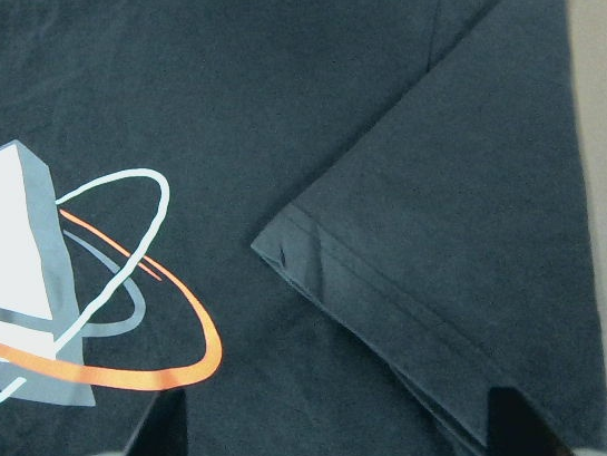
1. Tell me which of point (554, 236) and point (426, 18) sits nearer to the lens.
That would be point (554, 236).
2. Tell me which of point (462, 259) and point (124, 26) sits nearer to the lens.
That would be point (462, 259).
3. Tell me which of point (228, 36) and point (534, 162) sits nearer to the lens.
That would be point (534, 162).
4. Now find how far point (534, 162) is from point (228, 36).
It's about 14.7cm.
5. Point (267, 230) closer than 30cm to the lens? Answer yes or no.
yes
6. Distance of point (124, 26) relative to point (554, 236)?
Around 21.3cm, point to point.
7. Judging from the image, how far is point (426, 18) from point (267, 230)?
My estimate is 12.3cm.
